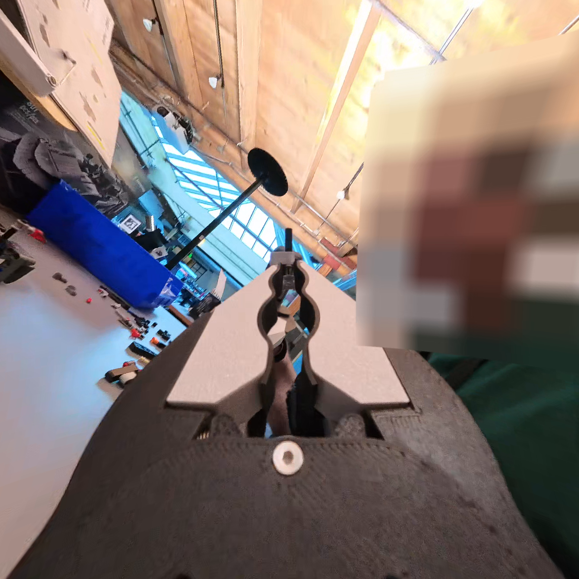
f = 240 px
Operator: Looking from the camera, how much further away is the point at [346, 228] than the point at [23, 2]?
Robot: 4201 millimeters.
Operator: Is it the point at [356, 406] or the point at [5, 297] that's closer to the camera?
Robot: The point at [356, 406].
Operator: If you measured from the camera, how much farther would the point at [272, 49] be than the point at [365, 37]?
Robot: 761 millimeters.
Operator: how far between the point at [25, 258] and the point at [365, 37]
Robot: 2917 millimeters.
